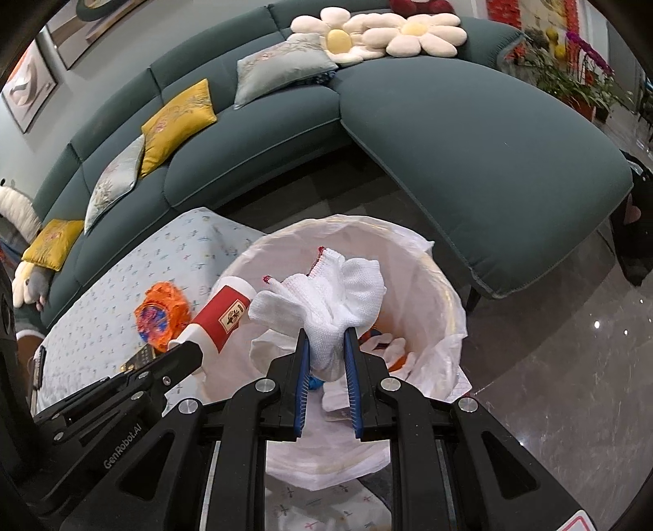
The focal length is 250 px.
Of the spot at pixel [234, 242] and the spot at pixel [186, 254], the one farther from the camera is the spot at pixel [234, 242].
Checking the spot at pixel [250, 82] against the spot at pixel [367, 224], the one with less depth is the spot at pixel [367, 224].
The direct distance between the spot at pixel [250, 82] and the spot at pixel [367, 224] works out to 37 in.
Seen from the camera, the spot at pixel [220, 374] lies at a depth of 9 in.
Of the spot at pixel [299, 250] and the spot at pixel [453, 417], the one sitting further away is the spot at pixel [299, 250].
